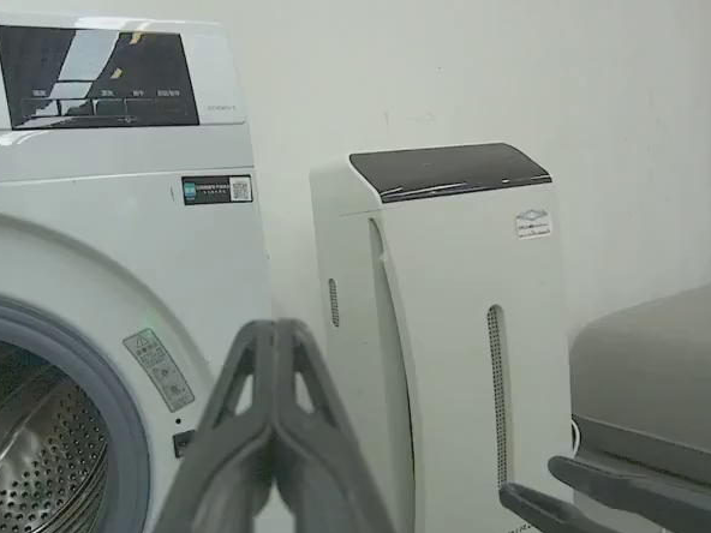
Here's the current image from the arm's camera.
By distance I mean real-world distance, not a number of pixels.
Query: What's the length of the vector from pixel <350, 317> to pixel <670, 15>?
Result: 136.7 centimeters
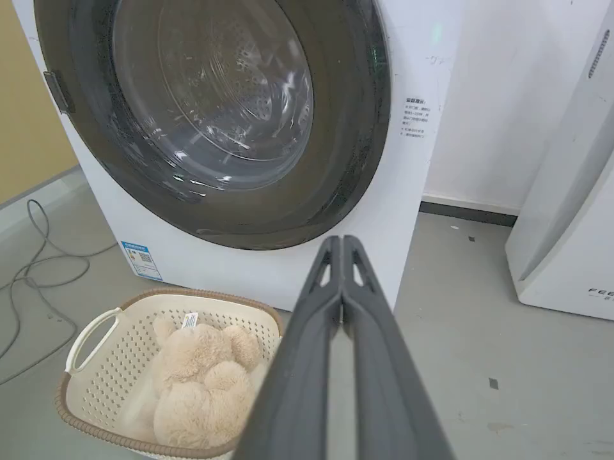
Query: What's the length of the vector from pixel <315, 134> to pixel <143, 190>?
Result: 32.5 centimeters
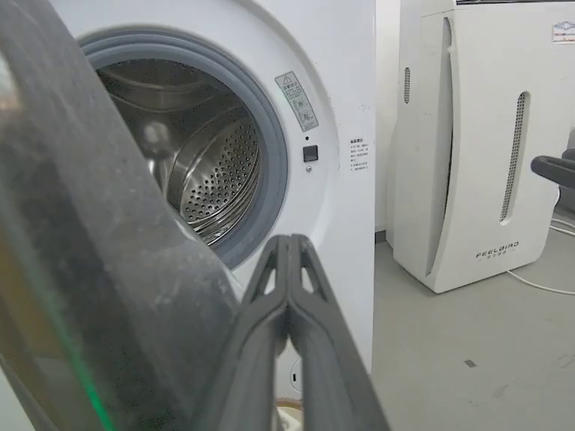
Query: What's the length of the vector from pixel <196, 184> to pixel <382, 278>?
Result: 58.7 centimeters
